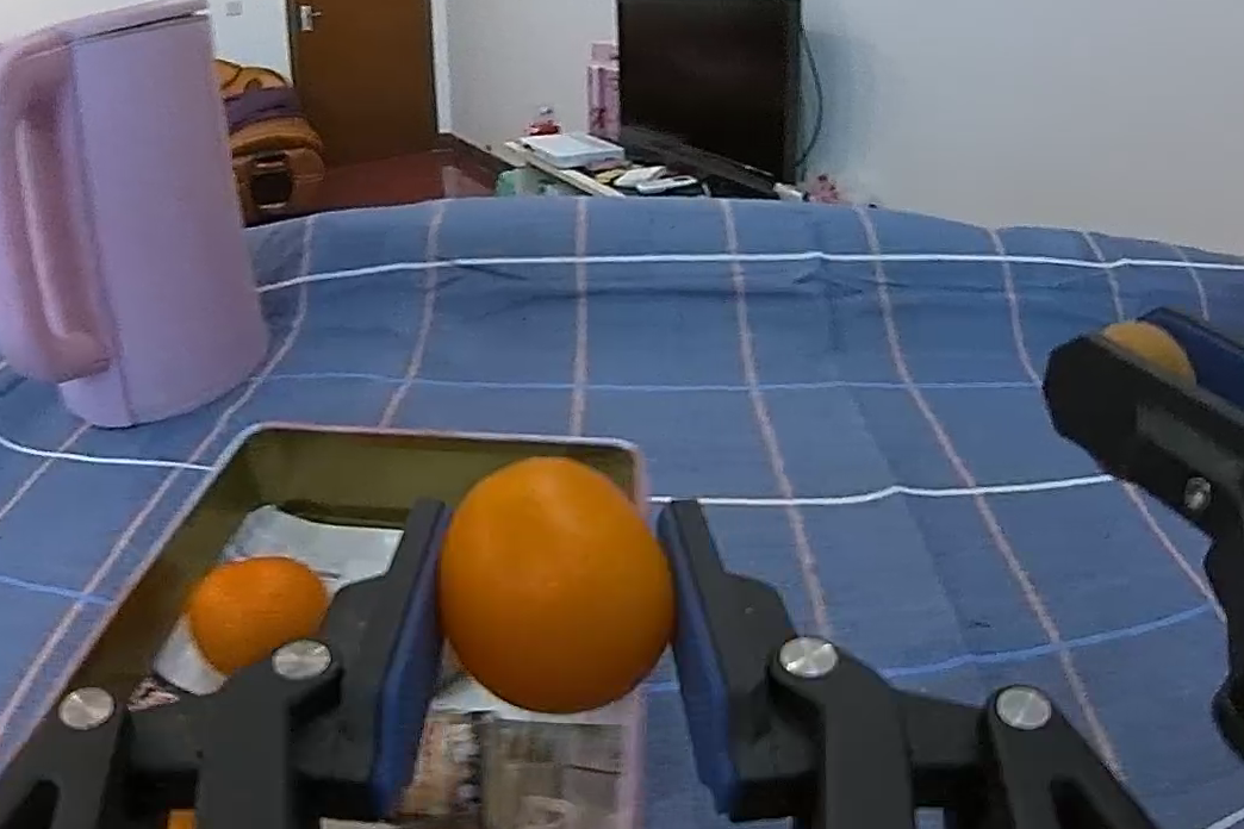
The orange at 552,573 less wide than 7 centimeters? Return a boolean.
True

